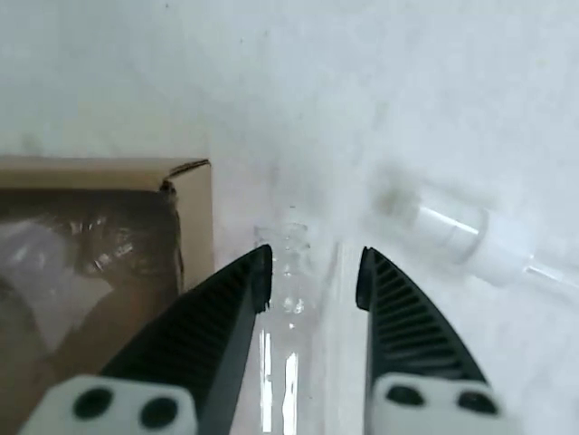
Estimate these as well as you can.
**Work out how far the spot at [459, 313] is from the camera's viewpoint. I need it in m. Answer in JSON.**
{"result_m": 0.162}

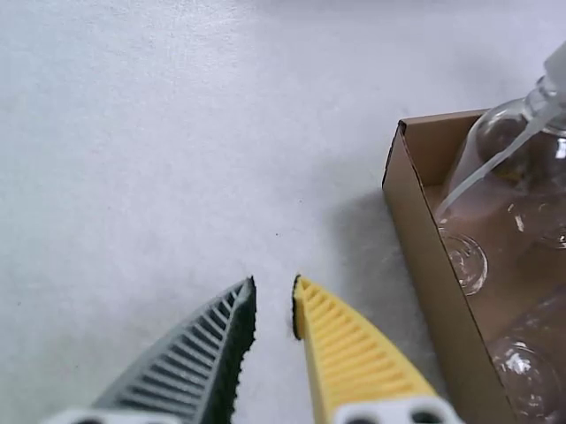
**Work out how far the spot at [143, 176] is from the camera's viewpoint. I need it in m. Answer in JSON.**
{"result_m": 0.236}

